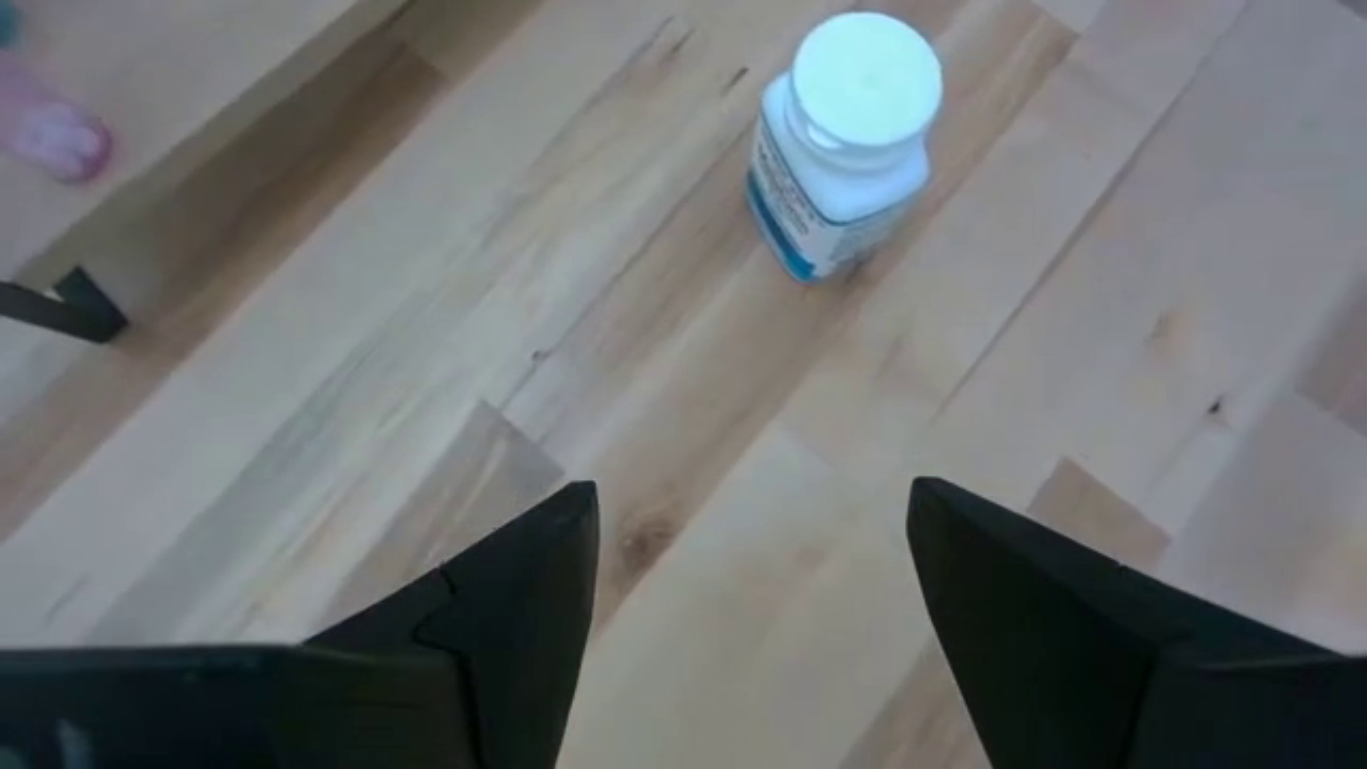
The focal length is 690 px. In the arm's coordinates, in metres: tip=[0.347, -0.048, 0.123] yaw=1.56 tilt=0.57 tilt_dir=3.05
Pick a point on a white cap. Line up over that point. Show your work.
White cap: pixel (866, 65)
Spot straight below the gripper: (702, 529)
Offset right in the image ~ 0.038 m
Offset up in the image ~ 0.115 m
Image right, in the arm's axes = (cos(yaw), sin(yaw)) = (cos(1.56), sin(1.56)) = (0.011, 1.000)
Image up, in the arm's axes = (-sin(yaw), cos(yaw)) = (-1.000, 0.011)
Move = offset right * image right + offset up * image up = 0.038 * (0.011, 1.000) + 0.115 * (-1.000, 0.011) = (-0.115, 0.039) m
Goal = tip + move = (0.347, -0.048) + (-0.115, 0.039) = (0.232, -0.009) m
Length of the move = sqrt((-0.115)**2 + 0.039**2) = 0.121 m
Lined up before moving (within 0.02 m)? 0.121 >= 0.02, so no
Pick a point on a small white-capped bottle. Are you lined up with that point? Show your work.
Small white-capped bottle: pixel (851, 105)
Spot straight below the gripper: (702, 529)
Offset right in the image ~ 0.033 m
Offset up in the image ~ 0.103 m
Image right, in the arm's axes = (cos(yaw), sin(yaw)) = (cos(1.56), sin(1.56)) = (0.011, 1.000)
Image up, in the arm's axes = (-sin(yaw), cos(yaw)) = (-1.000, 0.011)
Move = offset right * image right + offset up * image up = 0.033 * (0.011, 1.000) + 0.103 * (-1.000, 0.011) = (-0.103, 0.034) m
Goal = tip + move = (0.347, -0.048) + (-0.103, 0.034) = (0.244, -0.014) m
Length of the move = sqrt((-0.103)**2 + 0.034**2) = 0.108 m
Lined up (within 0.02 m)? 0.108 >= 0.02, so no
